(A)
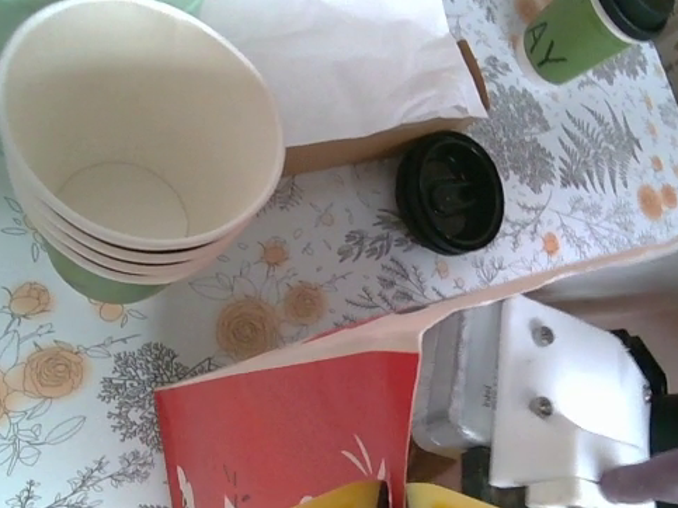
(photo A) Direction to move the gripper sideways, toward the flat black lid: right.
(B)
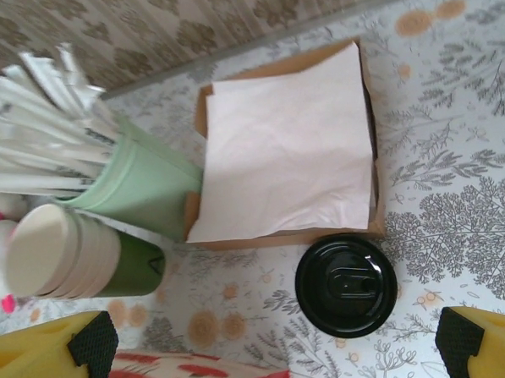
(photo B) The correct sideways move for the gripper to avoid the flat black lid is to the left.
